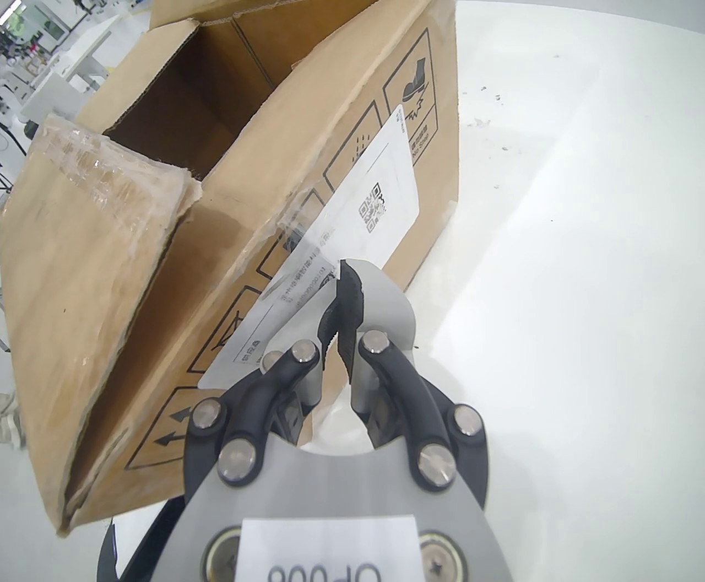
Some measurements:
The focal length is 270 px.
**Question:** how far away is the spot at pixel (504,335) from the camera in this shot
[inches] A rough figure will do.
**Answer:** 7 inches

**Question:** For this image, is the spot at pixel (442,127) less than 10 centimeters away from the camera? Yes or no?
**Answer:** no

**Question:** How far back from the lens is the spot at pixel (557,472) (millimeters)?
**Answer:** 144 millimeters

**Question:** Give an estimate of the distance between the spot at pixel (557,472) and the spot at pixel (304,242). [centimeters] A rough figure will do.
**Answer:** 20 centimeters

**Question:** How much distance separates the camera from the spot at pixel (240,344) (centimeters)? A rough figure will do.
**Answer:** 10 centimeters

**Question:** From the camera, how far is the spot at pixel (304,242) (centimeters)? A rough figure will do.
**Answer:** 10 centimeters

